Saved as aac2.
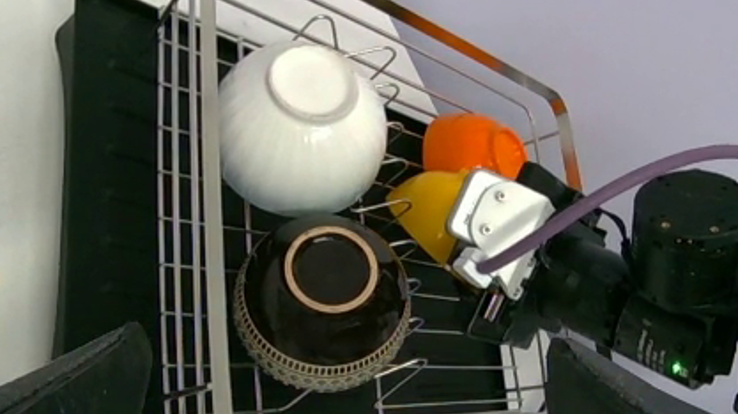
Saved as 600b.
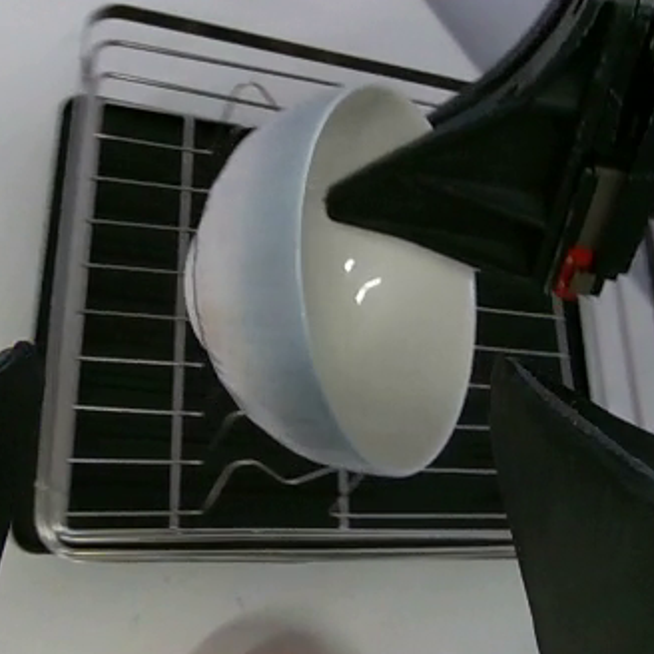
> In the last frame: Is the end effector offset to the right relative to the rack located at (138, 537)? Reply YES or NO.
YES
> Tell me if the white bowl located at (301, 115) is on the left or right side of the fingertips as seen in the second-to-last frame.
left
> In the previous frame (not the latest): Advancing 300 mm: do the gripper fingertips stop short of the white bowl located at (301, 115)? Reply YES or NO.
NO
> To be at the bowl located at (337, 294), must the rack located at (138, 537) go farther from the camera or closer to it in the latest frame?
closer
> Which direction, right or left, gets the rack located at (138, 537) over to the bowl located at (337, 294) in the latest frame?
right
